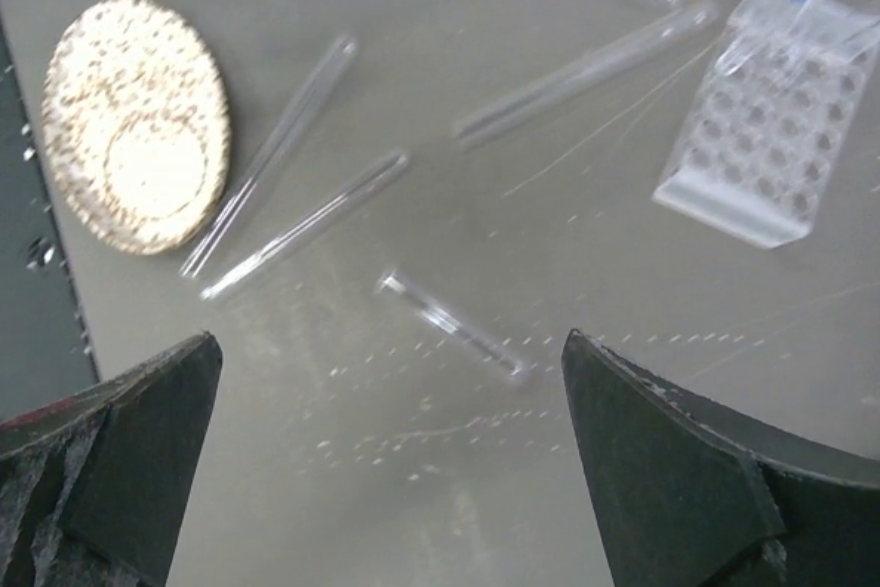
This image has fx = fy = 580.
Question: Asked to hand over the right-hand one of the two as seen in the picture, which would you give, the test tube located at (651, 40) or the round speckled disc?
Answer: the test tube

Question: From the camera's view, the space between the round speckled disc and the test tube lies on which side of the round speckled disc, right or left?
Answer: right

